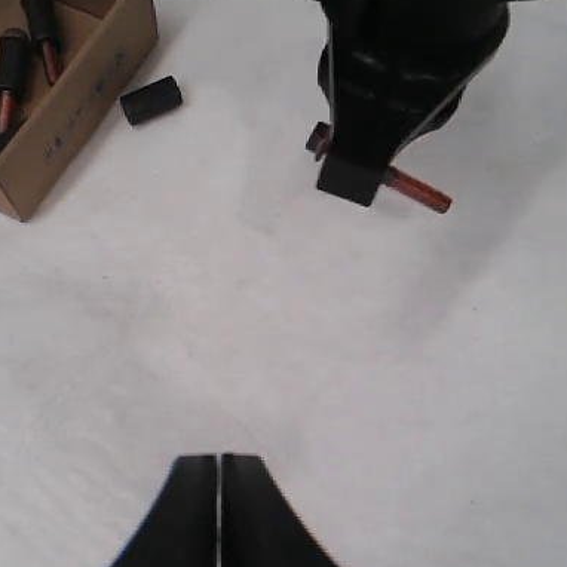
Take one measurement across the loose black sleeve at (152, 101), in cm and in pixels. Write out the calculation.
Physical span: about 3.5 cm
Edge pixels: (124, 114), (179, 89)
Apparent span = sqrt((179 - 124)^2 + (114 - 89)^2) = 60 px
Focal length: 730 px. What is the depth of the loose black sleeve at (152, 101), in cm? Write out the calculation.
Depth = focal length * physical span / apparent span = 730 * 3.5 / 60 = 42.6 cm
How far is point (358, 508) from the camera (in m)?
0.339
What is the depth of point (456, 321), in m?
0.369
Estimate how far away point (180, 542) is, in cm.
8.8
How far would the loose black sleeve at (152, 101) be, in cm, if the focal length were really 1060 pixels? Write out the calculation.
Depth = focal length * physical span / apparent span = 1060 * 3.5 / 60 = 61.8 cm
